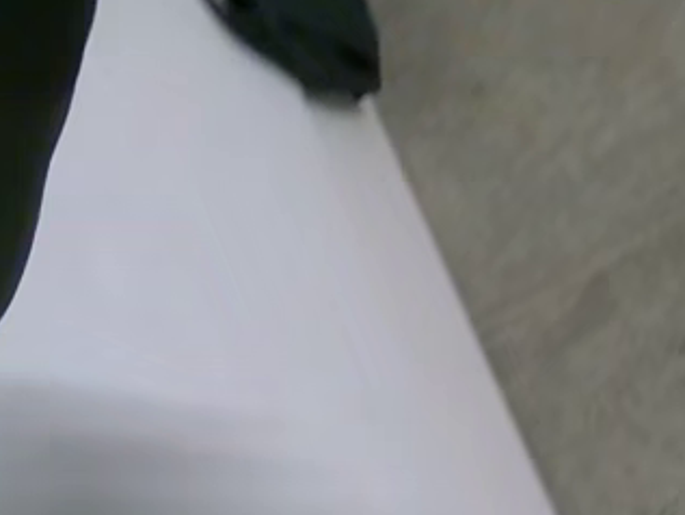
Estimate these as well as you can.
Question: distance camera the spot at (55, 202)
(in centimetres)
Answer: Estimated at 33.8 cm.

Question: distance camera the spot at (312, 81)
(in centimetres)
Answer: Estimated at 66.9 cm.

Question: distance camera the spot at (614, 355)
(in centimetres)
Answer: Estimated at 65.5 cm.

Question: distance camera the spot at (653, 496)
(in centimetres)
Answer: Estimated at 60.9 cm.

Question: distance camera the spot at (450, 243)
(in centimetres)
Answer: Estimated at 76.6 cm.

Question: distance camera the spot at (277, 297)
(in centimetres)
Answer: Estimated at 44.3 cm.

